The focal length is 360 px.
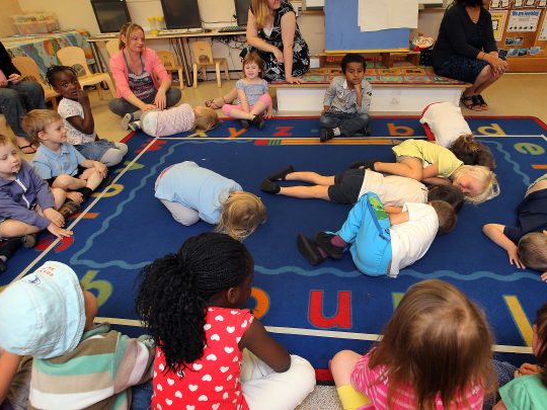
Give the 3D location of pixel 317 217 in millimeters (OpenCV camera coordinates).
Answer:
(264, 71, 2093)

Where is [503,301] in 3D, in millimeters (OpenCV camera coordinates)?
(998, 416, 1477)

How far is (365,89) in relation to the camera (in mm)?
3061

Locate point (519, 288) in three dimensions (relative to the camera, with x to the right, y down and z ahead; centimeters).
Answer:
(110, 37, 153)

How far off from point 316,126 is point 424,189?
5.00 ft

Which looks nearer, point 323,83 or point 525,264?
point 525,264

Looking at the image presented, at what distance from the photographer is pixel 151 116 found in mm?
3320

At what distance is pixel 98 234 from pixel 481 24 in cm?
374

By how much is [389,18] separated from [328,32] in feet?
2.11

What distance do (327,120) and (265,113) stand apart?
2.39 ft

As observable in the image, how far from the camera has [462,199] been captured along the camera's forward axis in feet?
6.38

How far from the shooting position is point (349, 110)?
10.2 ft

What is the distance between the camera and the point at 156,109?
347 centimetres

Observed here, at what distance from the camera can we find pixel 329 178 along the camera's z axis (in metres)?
2.33

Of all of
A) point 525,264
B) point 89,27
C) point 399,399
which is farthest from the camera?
point 89,27

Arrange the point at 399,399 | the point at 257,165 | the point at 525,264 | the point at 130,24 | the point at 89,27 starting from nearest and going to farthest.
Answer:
the point at 399,399 < the point at 525,264 < the point at 257,165 < the point at 130,24 < the point at 89,27

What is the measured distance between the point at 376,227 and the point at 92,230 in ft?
5.33

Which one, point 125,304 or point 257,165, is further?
point 257,165

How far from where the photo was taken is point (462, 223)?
194 cm

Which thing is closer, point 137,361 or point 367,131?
point 137,361

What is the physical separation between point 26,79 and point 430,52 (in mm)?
4036

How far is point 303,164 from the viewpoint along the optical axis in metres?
2.64

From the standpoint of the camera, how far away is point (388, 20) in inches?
145
